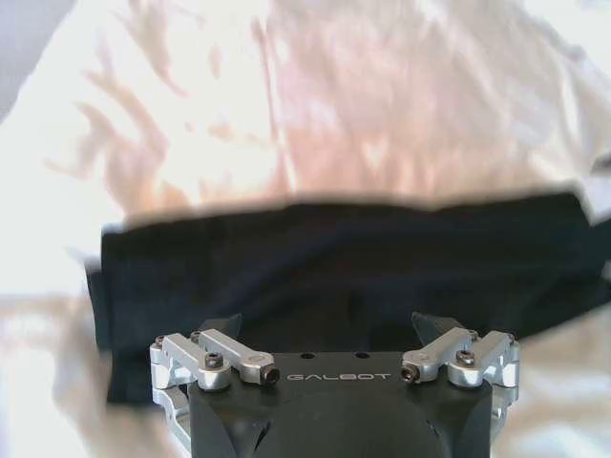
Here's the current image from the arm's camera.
- Pixel <416, 99> closer than pixel <509, 86>? Answer in JSON.
- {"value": true}
- Pixel <199, 126> closer than pixel <406, 14>? Answer in JSON.
- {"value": true}
- Pixel <386, 292> closer than pixel <259, 113>? Answer in JSON.
- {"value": true}
- Report the depth value at pixel <36, 283>. [meters] Answer in JSON.
- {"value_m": 0.288}
- Estimate how far pixel <406, 14> lies from pixel <259, 113> in the physical scene. [meters] Answer in JSON.
- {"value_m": 0.534}
